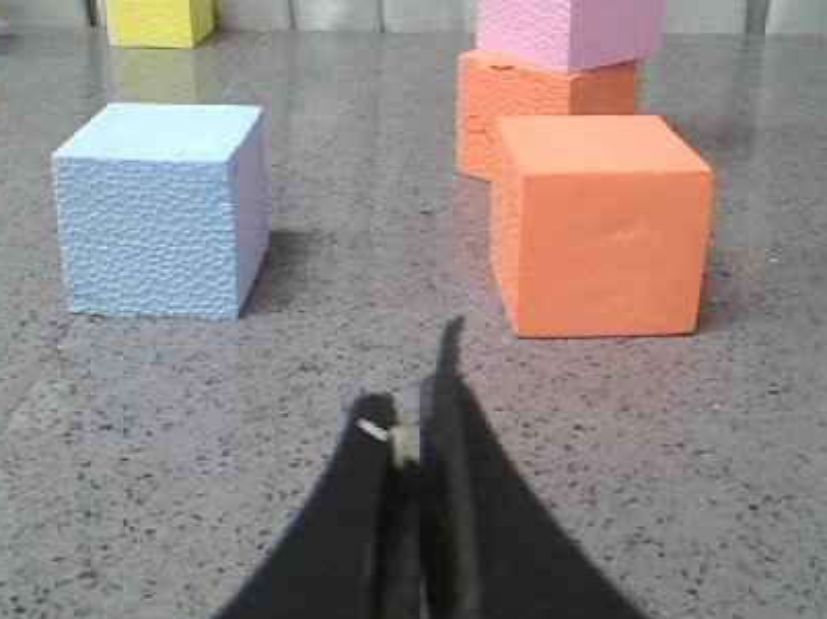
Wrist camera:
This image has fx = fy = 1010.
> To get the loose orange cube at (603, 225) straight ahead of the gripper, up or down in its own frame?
down
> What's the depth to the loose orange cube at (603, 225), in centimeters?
32.9 cm
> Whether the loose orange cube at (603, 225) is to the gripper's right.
yes
